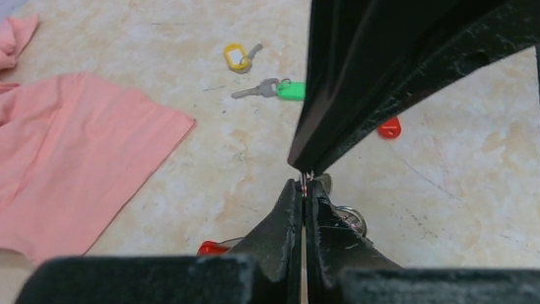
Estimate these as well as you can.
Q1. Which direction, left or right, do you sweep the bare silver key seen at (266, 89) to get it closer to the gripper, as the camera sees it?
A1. Right

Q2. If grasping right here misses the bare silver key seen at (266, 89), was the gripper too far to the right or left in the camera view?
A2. Right

